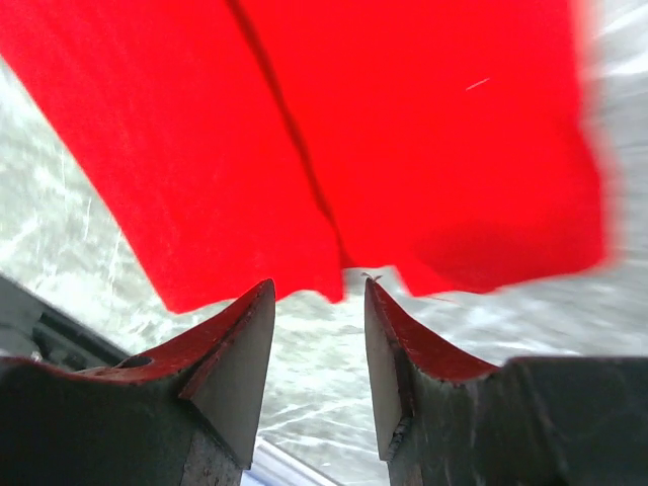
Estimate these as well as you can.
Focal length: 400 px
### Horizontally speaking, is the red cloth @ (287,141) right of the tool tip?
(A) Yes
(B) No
(B) No

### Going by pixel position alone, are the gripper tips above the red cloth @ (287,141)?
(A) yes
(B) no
(B) no

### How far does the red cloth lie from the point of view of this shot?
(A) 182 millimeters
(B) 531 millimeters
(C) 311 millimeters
(A) 182 millimeters

